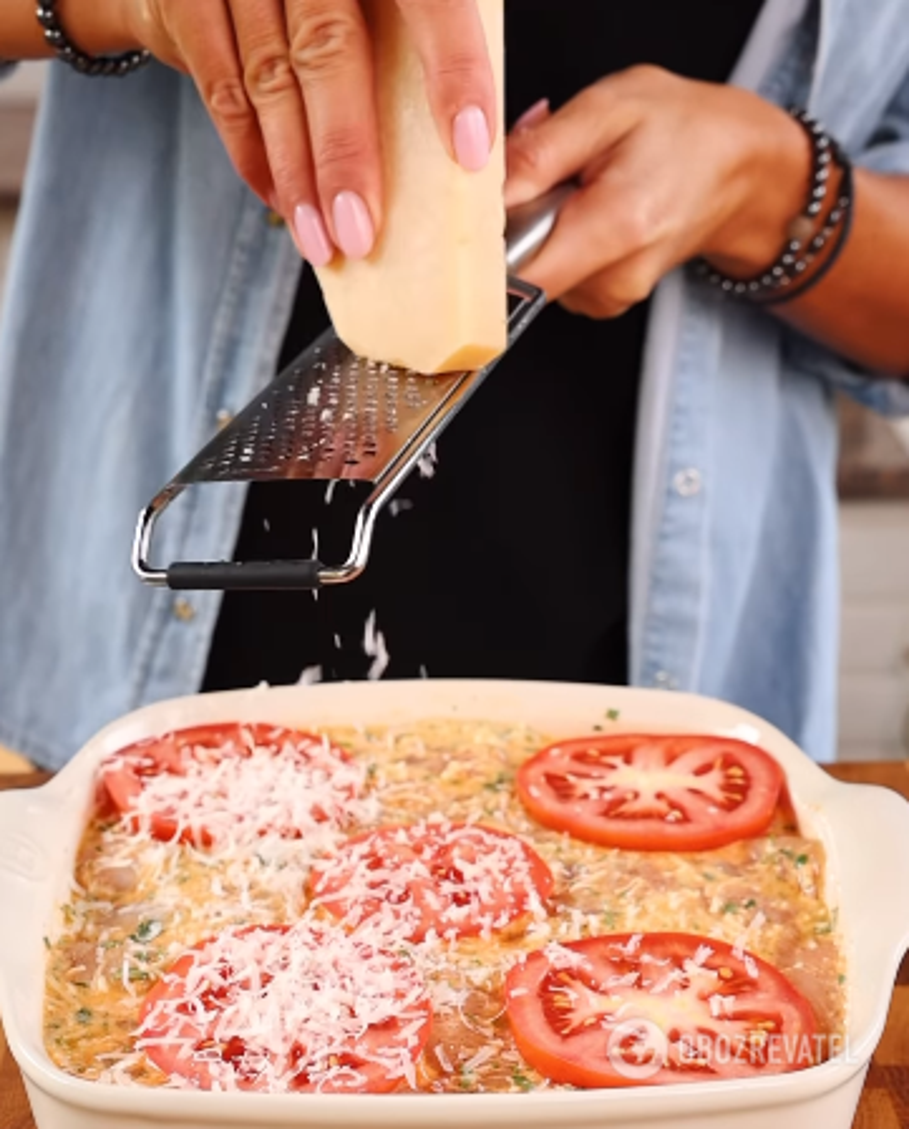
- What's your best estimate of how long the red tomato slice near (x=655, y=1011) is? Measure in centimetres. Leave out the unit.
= 8
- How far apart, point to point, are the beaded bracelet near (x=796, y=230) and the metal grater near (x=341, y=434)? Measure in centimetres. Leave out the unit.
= 27
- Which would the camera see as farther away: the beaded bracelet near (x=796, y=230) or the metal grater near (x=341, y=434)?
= beaded bracelet
